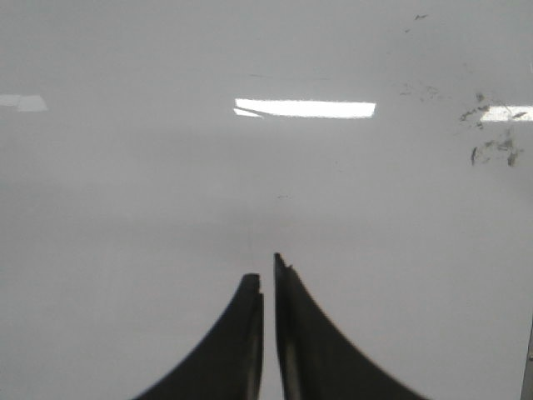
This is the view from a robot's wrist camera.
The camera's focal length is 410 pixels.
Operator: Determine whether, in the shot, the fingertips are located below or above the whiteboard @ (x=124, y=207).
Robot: In the shot, the fingertips are below the whiteboard @ (x=124, y=207).
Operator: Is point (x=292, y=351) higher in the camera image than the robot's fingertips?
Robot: No.
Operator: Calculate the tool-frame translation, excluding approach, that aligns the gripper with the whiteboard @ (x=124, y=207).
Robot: It's 123 mm left and 65 mm down in the gripper's frame.
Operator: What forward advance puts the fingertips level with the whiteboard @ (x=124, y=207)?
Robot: Around 222 mm to go.
